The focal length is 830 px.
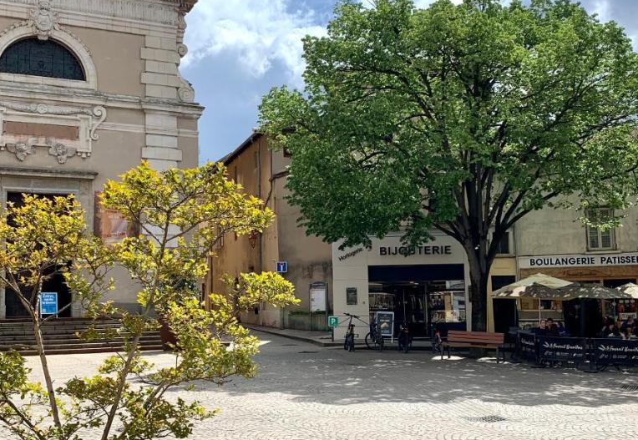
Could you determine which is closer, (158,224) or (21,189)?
(158,224)

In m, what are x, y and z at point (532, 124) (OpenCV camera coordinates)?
(5.28, -2.36, 20.38)

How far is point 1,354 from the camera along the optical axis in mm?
4829

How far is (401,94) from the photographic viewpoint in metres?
21.9

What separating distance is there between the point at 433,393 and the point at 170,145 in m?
17.2

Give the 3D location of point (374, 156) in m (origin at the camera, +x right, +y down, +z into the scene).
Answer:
(1.52, -1.74, 22.61)

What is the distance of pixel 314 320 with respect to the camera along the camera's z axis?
33559mm

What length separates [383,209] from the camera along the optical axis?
20777 mm

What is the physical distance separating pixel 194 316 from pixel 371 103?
1655 cm

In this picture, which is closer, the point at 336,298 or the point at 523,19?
the point at 523,19

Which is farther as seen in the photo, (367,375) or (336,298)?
(336,298)

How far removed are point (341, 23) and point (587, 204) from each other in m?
8.73

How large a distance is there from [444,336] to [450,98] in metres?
7.14

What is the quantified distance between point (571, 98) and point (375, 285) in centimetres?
1186

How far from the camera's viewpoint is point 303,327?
113 feet

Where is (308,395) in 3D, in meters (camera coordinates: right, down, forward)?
(-0.19, 3.15, 14.95)

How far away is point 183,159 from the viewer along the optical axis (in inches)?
1174

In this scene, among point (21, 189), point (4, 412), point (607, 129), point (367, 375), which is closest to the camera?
point (4, 412)

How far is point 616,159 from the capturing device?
21098 mm

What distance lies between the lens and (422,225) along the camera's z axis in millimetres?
22066

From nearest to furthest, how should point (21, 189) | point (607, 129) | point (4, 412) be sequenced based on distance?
point (4, 412)
point (607, 129)
point (21, 189)

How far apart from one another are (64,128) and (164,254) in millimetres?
23728

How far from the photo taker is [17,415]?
505cm
